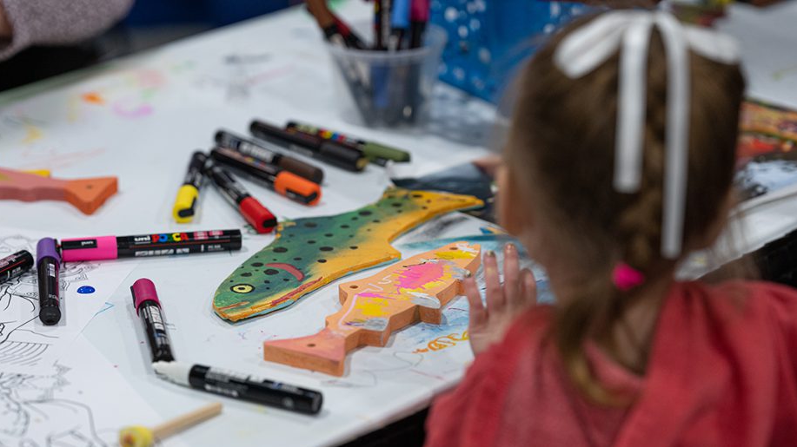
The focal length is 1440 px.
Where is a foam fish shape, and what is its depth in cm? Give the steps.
Pixel: (328, 252)
Endpoints: (213, 305), (474, 198)
Span in the image = √((474 − 213)² + (305 − 198)²) = 282 px
Physical span ≈ 23.9 cm
Depth = focal length × physical span ÷ span in the image = 1440 × 23.9 ÷ 282 = 122.0 cm
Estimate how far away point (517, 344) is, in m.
0.92
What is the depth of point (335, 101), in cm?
152.8
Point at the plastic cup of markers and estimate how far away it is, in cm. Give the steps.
Pixel: (388, 82)
Endpoints: (337, 97), (439, 68)
Span in the image = √((439 − 337)² + (97 − 68)²) = 106 px
Physical span ≈ 10.7 cm
Depth = focal length × physical span ÷ span in the image = 1440 × 10.7 ÷ 106 = 145.4 cm
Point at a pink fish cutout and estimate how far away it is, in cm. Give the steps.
Pixel: (381, 308)
Endpoints: (267, 360), (479, 252)
Span in the image = √((479 − 267)² + (360 − 252)²) = 238 px
Physical span ≈ 18.6 cm
Depth = focal length × physical span ÷ span in the image = 1440 × 18.6 ÷ 238 = 112.5 cm
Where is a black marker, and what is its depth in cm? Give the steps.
Pixel: (242, 387)
Endpoints: (152, 366), (321, 404)
Span in the image = √((321 − 152)² + (404 − 366)²) = 173 px
Physical span ≈ 12.3 cm
Depth = focal length × physical span ÷ span in the image = 1440 × 12.3 ÷ 173 = 102.4 cm
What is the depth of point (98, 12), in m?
1.56
